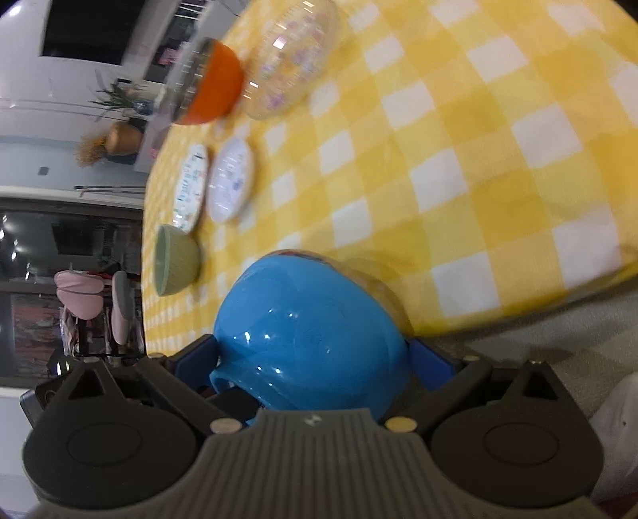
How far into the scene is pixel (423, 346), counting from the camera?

110 mm

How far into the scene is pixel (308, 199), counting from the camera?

223 mm

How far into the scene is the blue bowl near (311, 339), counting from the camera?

111 mm

